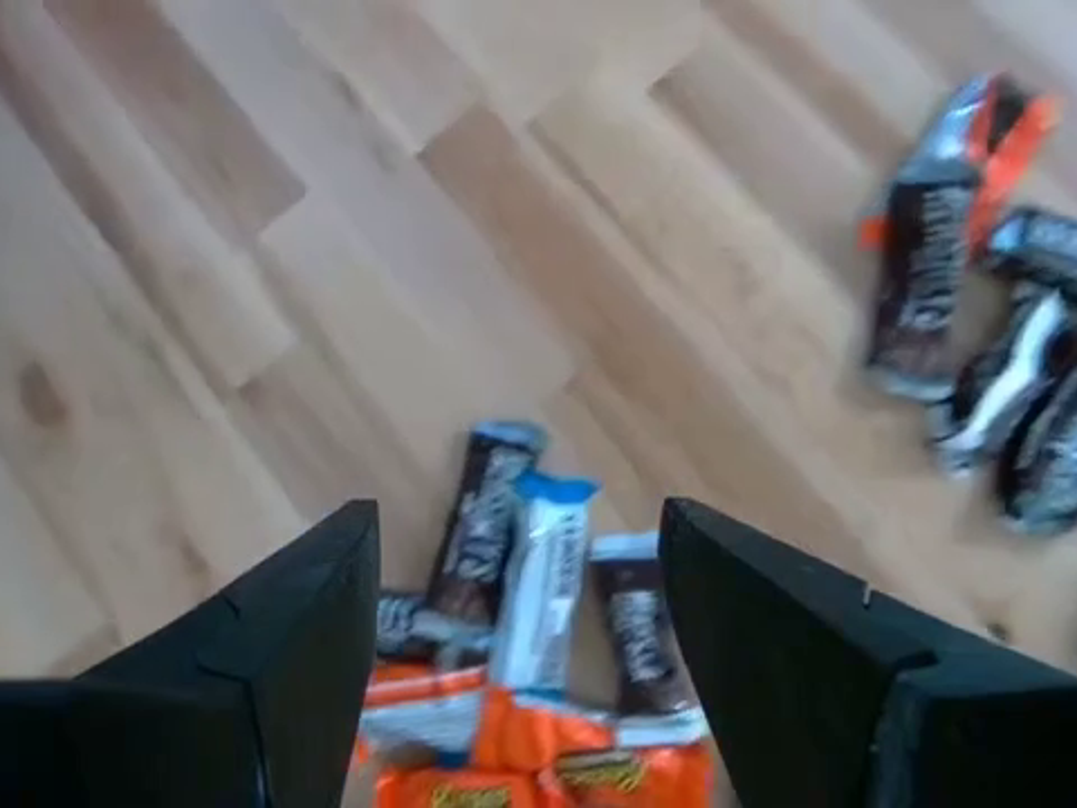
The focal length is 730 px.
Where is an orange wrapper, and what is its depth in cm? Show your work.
Location: (631, 766)
Endpoints: (559, 776), (710, 776)
Apparent size = 710 - 559 = 151 px
Actual size ≈ 5.5 cm
Distance from the camera = focal length · actual size / apparent size = 730 · 5.5 / 151 = 26.6 cm
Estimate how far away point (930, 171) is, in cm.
26.1
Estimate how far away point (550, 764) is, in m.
0.25
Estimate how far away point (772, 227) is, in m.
0.29
